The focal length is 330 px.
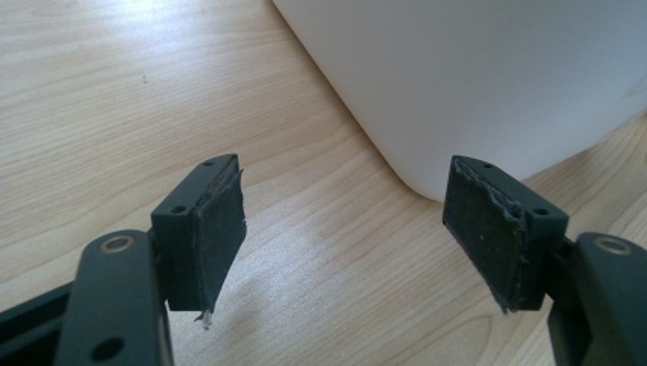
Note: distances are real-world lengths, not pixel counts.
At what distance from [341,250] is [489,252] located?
7.9 centimetres

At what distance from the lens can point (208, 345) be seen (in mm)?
127

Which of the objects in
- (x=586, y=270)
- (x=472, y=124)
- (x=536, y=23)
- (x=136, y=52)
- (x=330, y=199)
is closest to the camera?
(x=586, y=270)

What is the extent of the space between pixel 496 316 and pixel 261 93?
17.3 cm

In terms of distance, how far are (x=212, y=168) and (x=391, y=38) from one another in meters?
0.093

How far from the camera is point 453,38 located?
0.367ft

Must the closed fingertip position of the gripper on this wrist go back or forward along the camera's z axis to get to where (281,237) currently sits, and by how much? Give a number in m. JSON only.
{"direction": "forward", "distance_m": 0.044}

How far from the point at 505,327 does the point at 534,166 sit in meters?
0.077

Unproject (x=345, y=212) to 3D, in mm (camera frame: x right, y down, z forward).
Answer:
(11, 15, 168)

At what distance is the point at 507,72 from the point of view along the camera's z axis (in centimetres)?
10.5

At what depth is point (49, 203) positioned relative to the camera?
0.146m

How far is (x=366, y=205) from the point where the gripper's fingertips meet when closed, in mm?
63

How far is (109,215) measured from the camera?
5.80 inches

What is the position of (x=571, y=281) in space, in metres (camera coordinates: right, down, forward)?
(0.051, 0.020, 0.067)

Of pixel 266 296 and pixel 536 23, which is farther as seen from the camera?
pixel 266 296

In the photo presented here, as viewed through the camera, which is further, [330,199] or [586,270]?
[330,199]

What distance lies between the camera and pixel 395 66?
142mm

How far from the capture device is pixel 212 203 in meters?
0.083

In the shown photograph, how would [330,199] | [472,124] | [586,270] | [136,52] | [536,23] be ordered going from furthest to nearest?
[136,52]
[330,199]
[472,124]
[536,23]
[586,270]

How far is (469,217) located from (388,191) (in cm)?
8.3

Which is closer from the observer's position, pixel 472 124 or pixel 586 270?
pixel 586 270

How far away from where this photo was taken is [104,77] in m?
0.190

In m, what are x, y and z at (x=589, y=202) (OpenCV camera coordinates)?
(0.160, 0.011, 0.198)

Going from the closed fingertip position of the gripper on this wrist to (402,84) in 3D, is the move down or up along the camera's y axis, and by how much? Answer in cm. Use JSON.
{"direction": "up", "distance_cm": 4.5}

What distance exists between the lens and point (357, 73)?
17.1cm

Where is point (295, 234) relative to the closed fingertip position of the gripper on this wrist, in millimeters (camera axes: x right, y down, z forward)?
(-23, 22, 46)

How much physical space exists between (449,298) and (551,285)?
0.277 ft
